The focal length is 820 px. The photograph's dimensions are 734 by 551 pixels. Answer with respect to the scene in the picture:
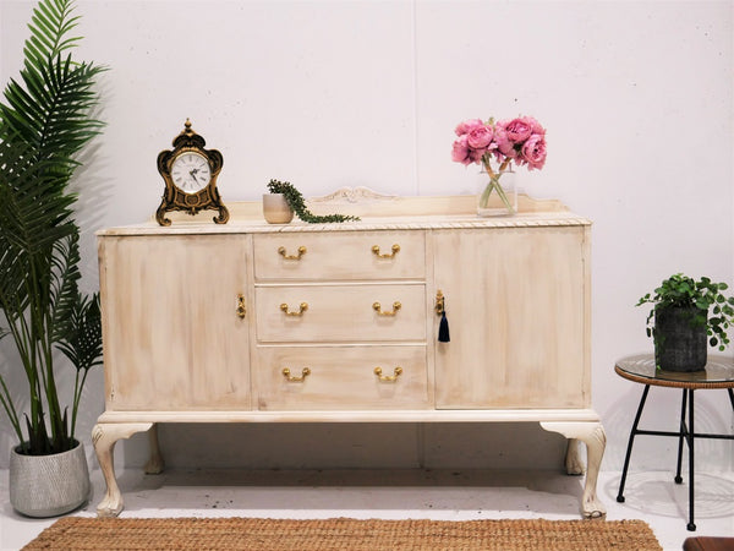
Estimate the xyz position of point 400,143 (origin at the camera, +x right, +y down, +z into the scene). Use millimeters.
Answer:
(128, -502, 3119)

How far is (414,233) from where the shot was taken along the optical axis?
2.67 meters

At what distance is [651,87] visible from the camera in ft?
9.92

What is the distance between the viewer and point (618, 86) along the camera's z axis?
119 inches

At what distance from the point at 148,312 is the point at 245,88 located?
969 mm

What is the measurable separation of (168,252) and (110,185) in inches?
26.1

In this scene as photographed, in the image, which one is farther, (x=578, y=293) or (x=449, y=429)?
(x=449, y=429)

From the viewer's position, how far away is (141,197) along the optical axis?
3.23 metres

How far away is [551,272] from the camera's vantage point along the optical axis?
2.64 m

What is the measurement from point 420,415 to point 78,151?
5.59 ft

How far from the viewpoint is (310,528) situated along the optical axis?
2695 mm

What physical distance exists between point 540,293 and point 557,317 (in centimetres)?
10

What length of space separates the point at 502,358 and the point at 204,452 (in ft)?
4.39

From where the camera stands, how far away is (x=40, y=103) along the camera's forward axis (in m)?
2.97

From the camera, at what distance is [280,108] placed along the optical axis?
3.15 m

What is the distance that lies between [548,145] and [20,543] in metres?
2.31

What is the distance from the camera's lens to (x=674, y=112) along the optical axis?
3.03 m

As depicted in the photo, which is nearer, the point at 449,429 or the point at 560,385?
the point at 560,385

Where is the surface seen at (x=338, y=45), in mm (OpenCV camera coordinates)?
(-109, -871, 3104)

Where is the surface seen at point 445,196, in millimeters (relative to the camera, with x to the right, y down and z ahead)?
(297, -297, 3074)

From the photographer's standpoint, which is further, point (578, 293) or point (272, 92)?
point (272, 92)
